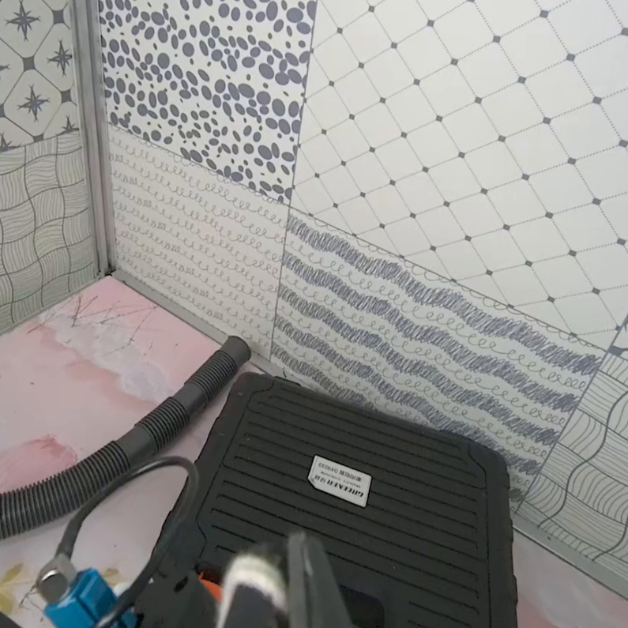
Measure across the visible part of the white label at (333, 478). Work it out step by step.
Real size ≈ 6.9 cm
Edges: (311, 470), (368, 492)
Size in the image = sqrt((368 - 311)^2 + (492 - 470)^2) = 61 px
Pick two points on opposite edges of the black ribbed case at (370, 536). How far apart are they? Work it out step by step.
Real size ≈ 35.9 cm
Edges: (200, 456), (515, 606)
Size in the image = sqrt((515 - 200)^2 + (606 - 456)^2) = 349 px
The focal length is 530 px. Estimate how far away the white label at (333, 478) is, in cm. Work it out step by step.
Depth = focal length * real size / size in the image = 530 * 6.9 / 61 = 60.0 cm
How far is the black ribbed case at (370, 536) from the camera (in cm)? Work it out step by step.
Depth = focal length * real size / size in the image = 530 * 35.9 / 349 = 54.5 cm
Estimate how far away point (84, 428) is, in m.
0.73
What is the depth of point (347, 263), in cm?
72.2
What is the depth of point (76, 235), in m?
0.98
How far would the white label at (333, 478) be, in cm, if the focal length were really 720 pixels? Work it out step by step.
Depth = focal length * real size / size in the image = 720 * 6.9 / 61 = 81.4 cm
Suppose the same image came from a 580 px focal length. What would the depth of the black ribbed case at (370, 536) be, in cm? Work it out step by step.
Depth = focal length * real size / size in the image = 580 * 35.9 / 349 = 59.7 cm
